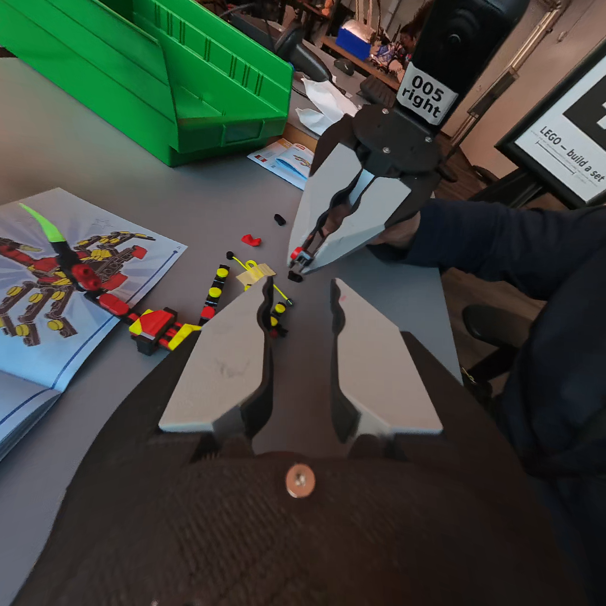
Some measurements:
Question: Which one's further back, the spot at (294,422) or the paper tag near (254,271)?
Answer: the paper tag near (254,271)

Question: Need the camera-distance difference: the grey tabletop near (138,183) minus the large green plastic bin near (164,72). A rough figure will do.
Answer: 37 millimetres

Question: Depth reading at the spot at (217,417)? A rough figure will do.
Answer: 65 millimetres

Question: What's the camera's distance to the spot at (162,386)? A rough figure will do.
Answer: 73 millimetres

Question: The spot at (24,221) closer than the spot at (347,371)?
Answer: no

